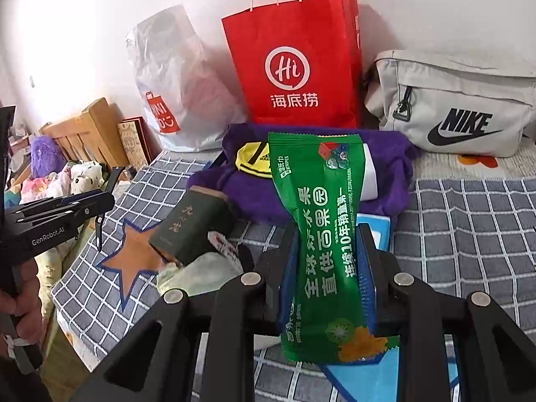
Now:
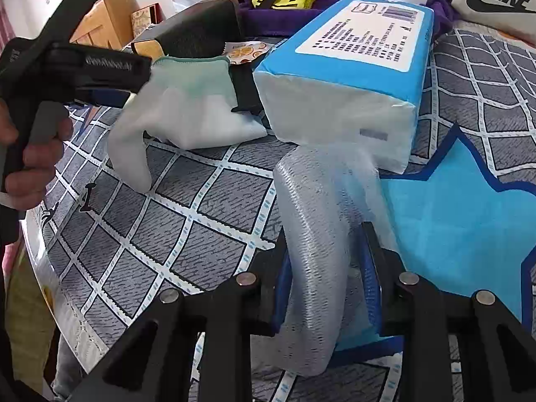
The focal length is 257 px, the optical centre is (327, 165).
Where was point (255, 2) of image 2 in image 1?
[239, 165]
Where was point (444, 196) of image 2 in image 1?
[388, 371]
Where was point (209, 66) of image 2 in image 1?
hidden
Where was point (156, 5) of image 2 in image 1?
[140, 119]
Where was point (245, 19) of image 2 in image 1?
[237, 209]
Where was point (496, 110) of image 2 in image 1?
hidden
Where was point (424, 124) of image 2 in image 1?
hidden
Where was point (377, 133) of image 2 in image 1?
hidden
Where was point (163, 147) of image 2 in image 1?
hidden
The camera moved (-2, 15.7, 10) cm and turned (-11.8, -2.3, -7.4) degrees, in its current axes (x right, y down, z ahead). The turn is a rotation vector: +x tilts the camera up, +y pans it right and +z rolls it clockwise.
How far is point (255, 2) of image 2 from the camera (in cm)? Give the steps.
Match in image 1: (239, 165)
Lens distortion: too large to triangulate
Depth ≈ 34.5 cm
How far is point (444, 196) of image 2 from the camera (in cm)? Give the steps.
Match in image 1: (388, 371)
Lens distortion: too large to triangulate
Depth ≈ 13.2 cm
